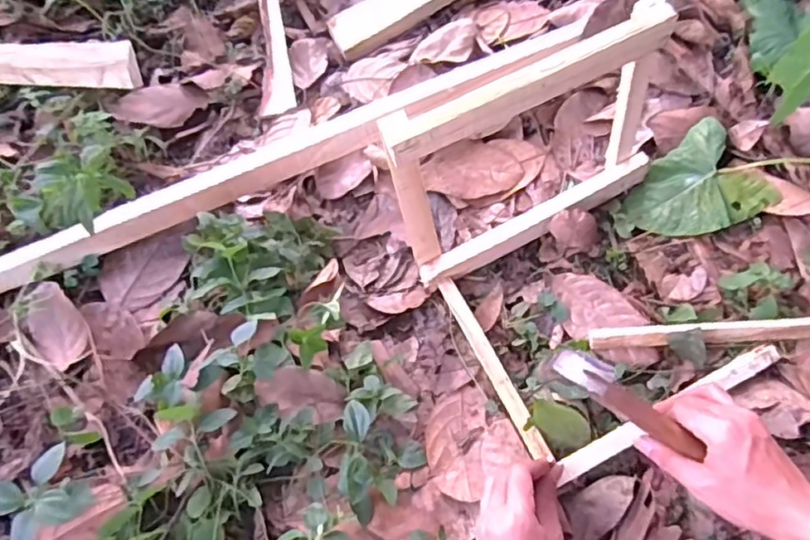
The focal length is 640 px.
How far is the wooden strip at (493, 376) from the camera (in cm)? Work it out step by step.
Edge pixels: (443, 280), (544, 458)
True size ~ 21.0 cm
Size in the image = sqrt((544 - 443)**2 + (458 - 280)**2) = 205 px
Depth = focal length * true size / size in the image = 640 * 21.0 / 205 = 65.6 cm
